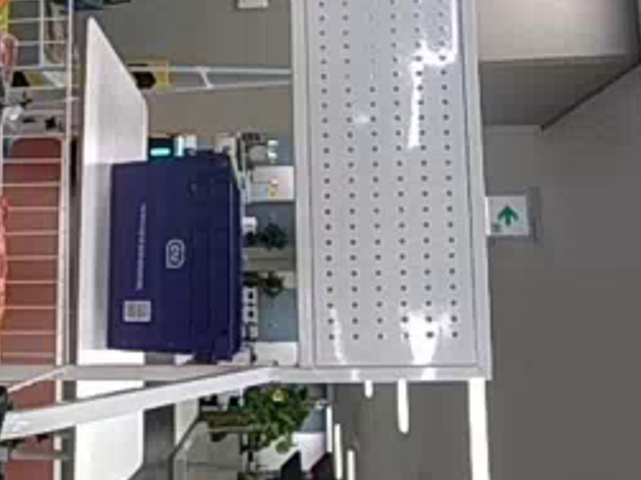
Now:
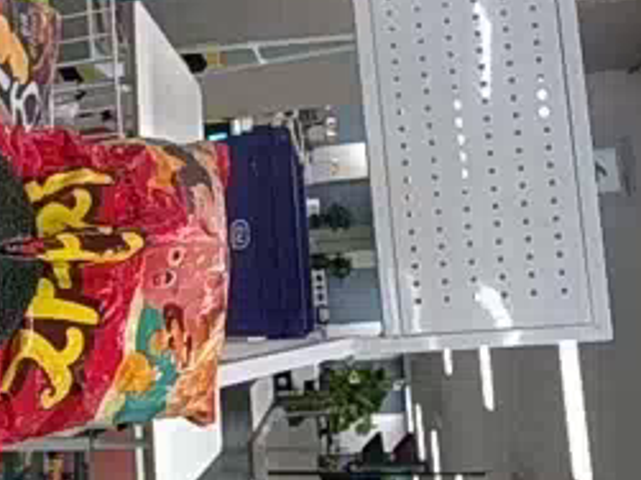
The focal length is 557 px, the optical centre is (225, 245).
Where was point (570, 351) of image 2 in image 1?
[478, 387]
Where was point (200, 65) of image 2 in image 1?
[149, 81]
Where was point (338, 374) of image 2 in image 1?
[263, 391]
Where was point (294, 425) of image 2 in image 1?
[217, 440]
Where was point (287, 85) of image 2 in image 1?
[232, 109]
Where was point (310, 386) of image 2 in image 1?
[234, 402]
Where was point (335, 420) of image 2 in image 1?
[257, 437]
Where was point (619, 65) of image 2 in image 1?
[532, 121]
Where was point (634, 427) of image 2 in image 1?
[528, 454]
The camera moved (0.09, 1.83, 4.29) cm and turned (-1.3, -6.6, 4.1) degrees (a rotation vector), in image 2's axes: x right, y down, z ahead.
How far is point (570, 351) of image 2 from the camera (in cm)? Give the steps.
Same point in image 1: (478, 387)
Lens distortion: small
Without the rotation = (478, 387) rotated by (1.3, 6.6, -4.1) degrees = (568, 360)
Shift in y = 360 - 351 = 9 px, too small to triangulate
Depth by eye ~ 325.5 cm
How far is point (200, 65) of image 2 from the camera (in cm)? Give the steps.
Same point in image 1: (149, 81)
Lens distortion: small
Without the rotation = (149, 81) rotated by (1.3, 6.6, -4.1) degrees = (201, 72)
Shift in y = 72 - 65 = 7 px, too small to triangulate
Depth by eye ~ 215.5 cm
